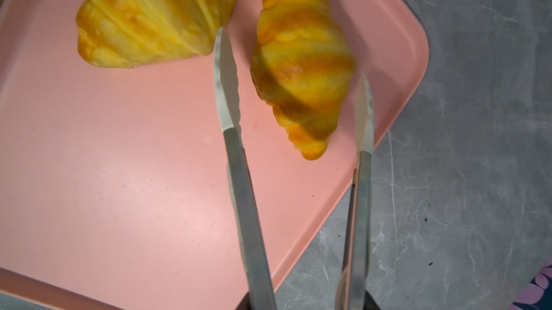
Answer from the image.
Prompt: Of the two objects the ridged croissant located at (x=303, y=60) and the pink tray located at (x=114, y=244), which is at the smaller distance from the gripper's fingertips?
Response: the ridged croissant

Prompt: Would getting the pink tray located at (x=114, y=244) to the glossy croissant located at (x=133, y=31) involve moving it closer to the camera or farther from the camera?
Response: closer

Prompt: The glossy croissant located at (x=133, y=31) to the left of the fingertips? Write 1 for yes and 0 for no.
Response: 1

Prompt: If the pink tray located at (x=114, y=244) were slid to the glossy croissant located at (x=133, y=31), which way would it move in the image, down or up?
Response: up

